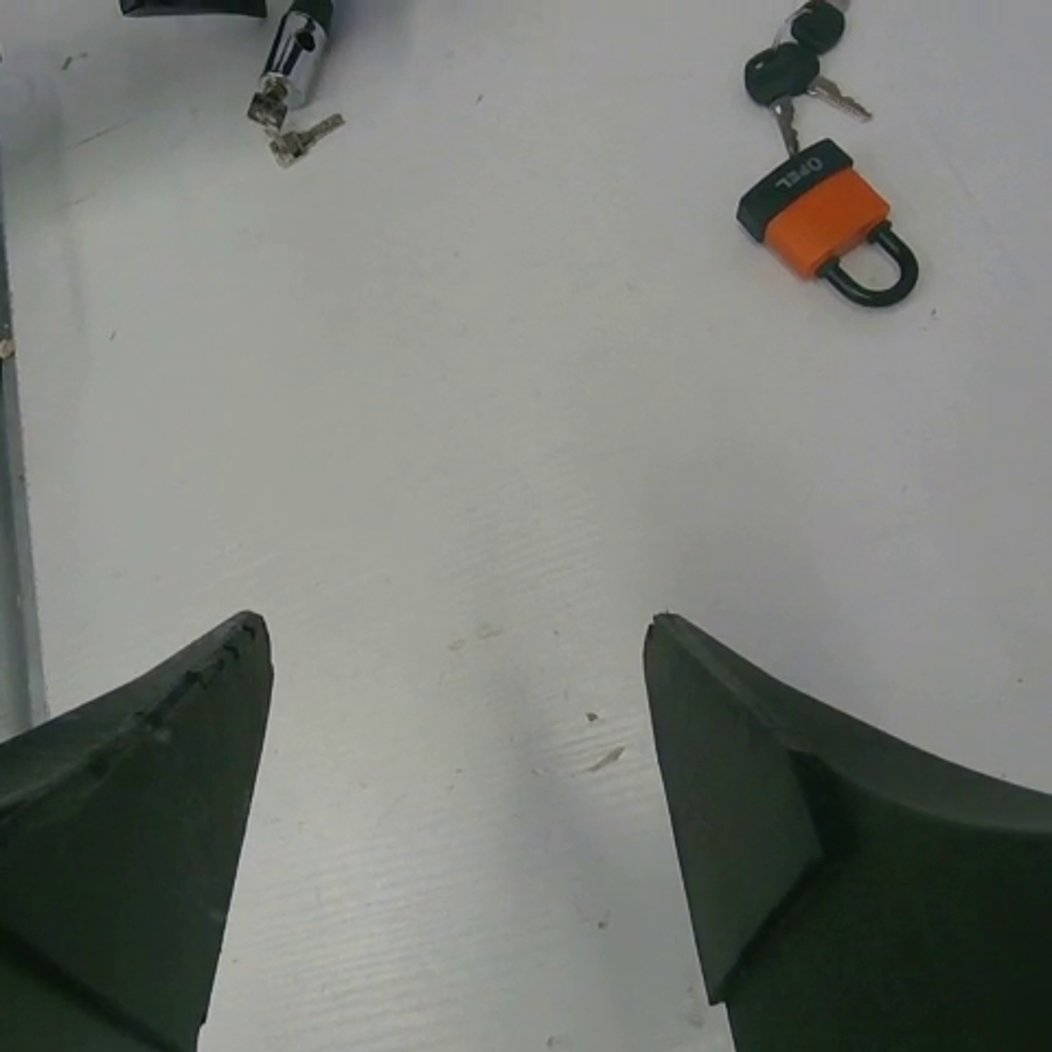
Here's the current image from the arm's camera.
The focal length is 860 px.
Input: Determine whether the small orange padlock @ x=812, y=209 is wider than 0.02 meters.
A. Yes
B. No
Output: A
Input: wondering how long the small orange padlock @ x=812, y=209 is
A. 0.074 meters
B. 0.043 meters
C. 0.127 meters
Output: A
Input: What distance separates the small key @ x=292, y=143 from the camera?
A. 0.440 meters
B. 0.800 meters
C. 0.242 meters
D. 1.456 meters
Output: A
